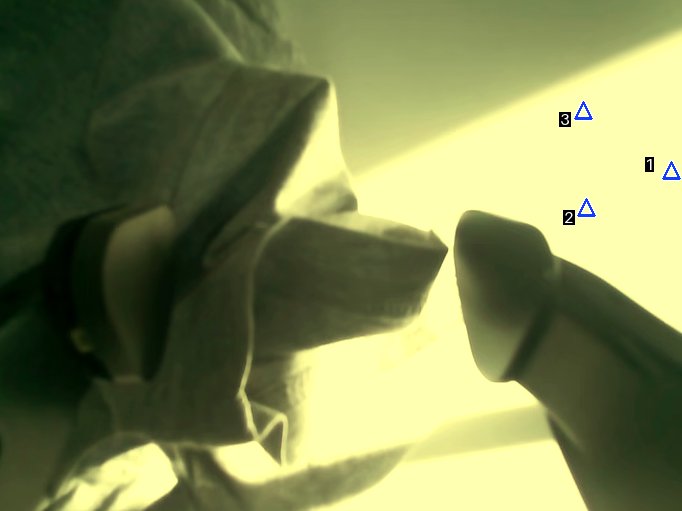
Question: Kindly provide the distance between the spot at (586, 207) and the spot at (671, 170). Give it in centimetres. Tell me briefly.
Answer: That's roughly 5.0 centimeters.

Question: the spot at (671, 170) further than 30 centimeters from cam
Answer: no

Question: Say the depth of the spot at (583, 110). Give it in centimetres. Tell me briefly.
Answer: Maybe 21.8 centimeters.

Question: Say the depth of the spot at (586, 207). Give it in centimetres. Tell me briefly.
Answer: Maybe 22.0 centimeters.

